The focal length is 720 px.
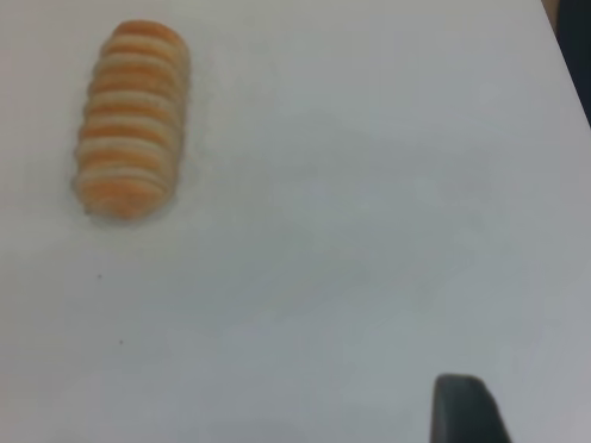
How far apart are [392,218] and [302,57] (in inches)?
5.69

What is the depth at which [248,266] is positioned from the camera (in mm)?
456

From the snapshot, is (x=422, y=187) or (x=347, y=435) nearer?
(x=347, y=435)

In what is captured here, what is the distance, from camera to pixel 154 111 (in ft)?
1.498

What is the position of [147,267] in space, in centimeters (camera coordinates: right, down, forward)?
(-9.3, 2.9, 45.2)

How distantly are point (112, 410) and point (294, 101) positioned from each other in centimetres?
24.4

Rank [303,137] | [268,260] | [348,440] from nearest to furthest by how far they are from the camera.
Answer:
1. [348,440]
2. [268,260]
3. [303,137]

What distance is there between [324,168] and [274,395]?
16.0 centimetres

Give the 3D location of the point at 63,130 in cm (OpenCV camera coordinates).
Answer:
(-15.8, -6.2, 49.6)

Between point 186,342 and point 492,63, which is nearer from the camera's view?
point 186,342

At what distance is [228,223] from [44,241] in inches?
4.55

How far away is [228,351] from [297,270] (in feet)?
0.223

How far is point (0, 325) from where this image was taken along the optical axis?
0.429 metres

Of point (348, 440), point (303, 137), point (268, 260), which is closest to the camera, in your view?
point (348, 440)

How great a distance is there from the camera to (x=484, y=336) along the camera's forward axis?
17.47 inches

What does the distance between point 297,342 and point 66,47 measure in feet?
0.906

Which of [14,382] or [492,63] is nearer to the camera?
[14,382]

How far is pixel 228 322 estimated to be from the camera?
43.8 cm

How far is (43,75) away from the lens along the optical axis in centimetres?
51.6

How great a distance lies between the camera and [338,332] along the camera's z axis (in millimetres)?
439

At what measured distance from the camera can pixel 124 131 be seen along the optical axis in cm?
44.6

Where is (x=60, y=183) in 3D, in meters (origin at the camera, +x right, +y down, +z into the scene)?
(-0.154, -0.025, 0.476)

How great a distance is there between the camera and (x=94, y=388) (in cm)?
41.5
